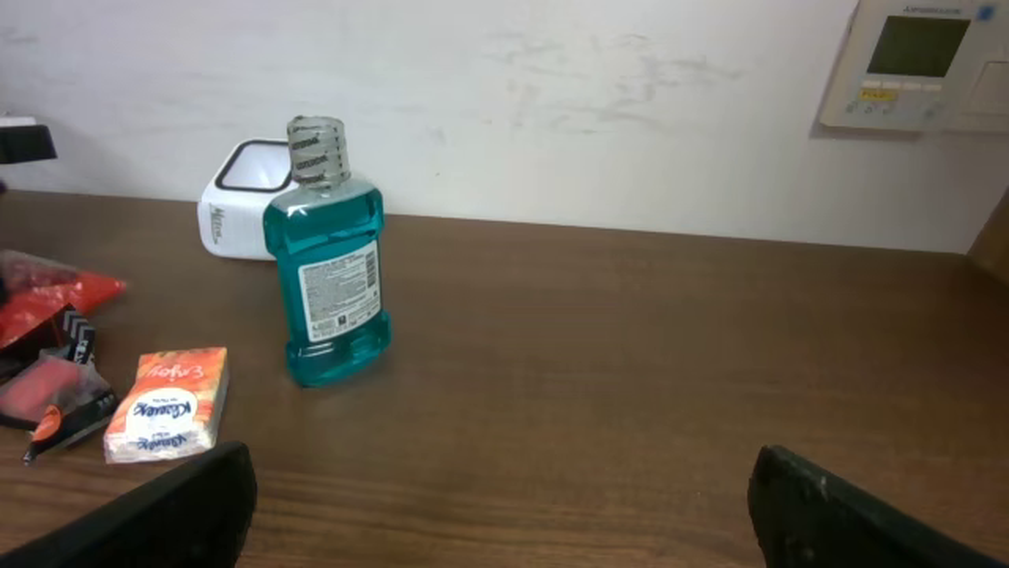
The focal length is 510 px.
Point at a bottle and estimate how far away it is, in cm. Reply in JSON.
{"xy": [323, 220], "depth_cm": 30.5}
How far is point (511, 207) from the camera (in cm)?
63.4
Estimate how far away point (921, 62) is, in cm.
54.1
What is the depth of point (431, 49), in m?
0.548
